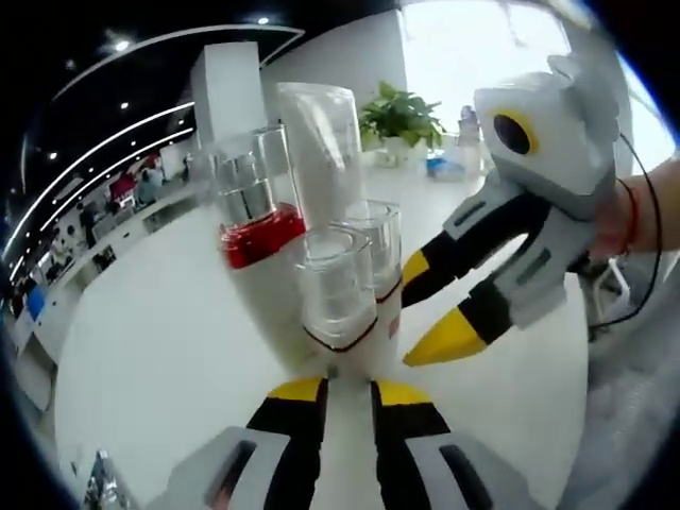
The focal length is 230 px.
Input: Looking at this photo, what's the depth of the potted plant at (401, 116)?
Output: Approximately 67.9 cm
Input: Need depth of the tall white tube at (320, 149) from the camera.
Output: Approximately 8.7 cm
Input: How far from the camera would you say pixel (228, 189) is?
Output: Approximately 7.2 cm
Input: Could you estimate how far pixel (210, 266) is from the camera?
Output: Approximately 33.5 cm
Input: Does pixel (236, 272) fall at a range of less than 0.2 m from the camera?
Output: Yep
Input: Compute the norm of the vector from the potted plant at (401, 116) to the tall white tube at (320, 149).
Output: Approximately 83.2 cm
